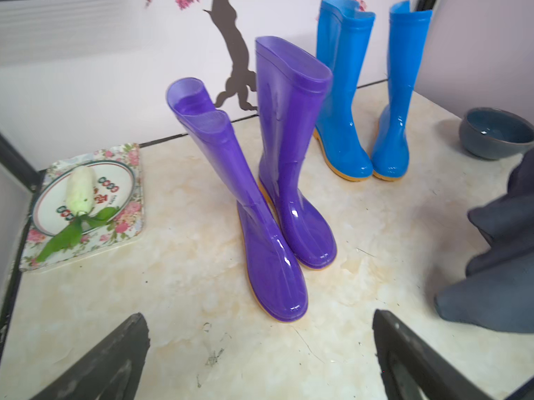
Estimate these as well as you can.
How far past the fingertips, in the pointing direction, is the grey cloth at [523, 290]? 0.131 meters
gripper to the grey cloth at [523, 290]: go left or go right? right
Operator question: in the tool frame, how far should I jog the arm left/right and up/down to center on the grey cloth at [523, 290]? right 0.305 meters / down 0.121 meters
